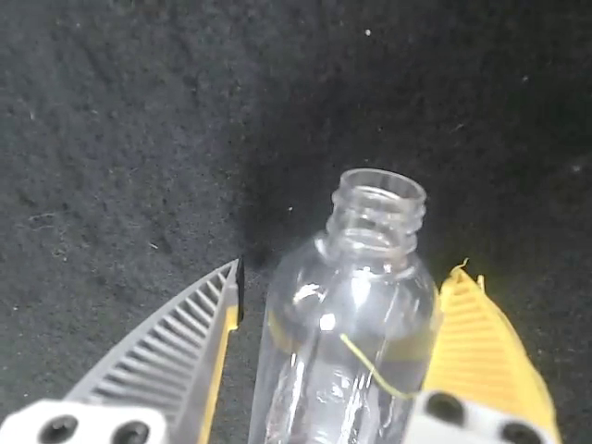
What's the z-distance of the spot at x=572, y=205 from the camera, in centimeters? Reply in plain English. Along the camera's viewing axis, the spot at x=572, y=205 is 10.7cm out.
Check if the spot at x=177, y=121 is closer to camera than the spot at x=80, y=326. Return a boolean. true
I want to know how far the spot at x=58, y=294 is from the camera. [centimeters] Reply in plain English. From the lens, the spot at x=58, y=294 is about 15.7cm away.
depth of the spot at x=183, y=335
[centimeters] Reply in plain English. The distance from the camera to the spot at x=183, y=335 is 9.9cm.
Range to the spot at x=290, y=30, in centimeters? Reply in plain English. From where the picture was taken, the spot at x=290, y=30 is about 10.6cm away.
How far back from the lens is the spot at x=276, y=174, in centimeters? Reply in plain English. The camera depth at the spot at x=276, y=174 is 12.1cm.
